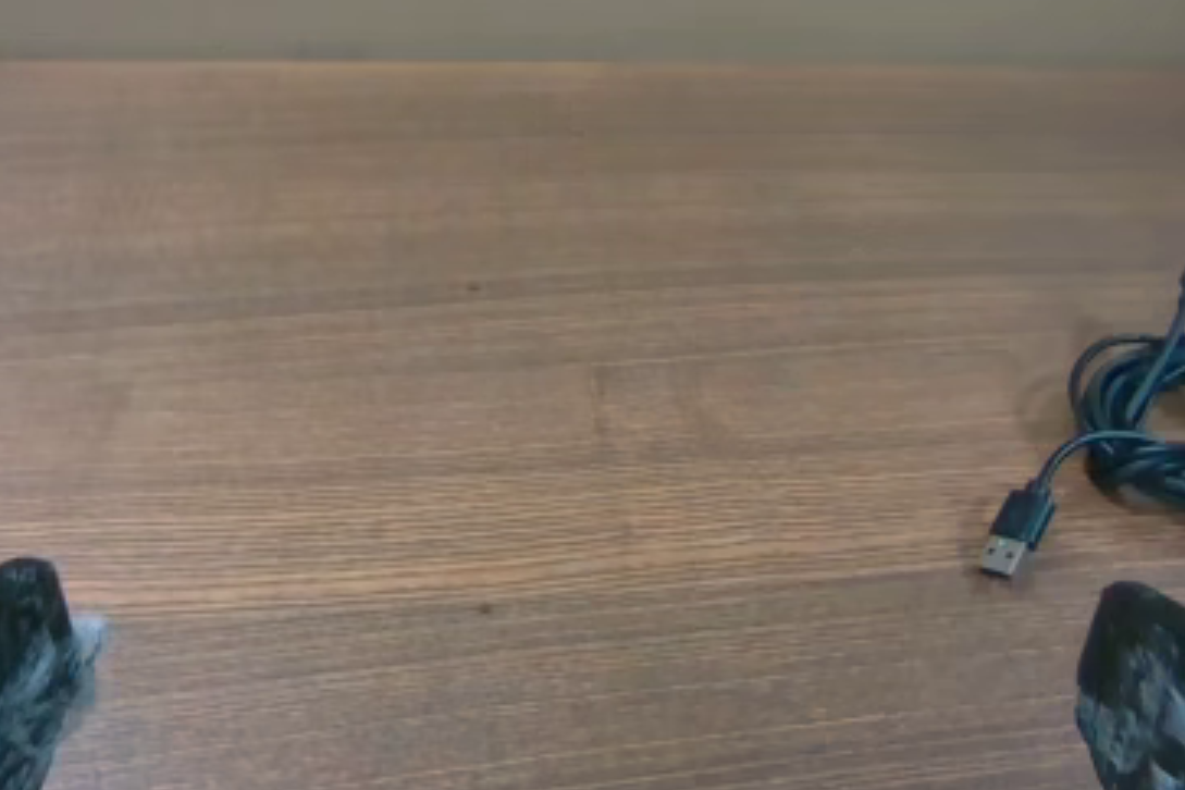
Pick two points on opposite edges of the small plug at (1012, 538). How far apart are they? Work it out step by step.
Physical size ~ 3.1 cm
Endpoints: (993, 572), (1040, 490)
Apparent size = sqrt((1040 - 993)**2 + (572 - 490)**2) = 95 px
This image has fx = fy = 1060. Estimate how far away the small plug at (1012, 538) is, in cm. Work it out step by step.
Depth = focal length * physical size / apparent size = 1060 * 3.1 / 95 = 34.6 cm
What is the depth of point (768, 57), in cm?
66.3
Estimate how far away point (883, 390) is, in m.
0.397
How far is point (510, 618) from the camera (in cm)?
30.0
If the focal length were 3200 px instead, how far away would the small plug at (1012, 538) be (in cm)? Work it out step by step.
Depth = focal length * physical size / apparent size = 3200 * 3.1 / 95 = 104.4 cm
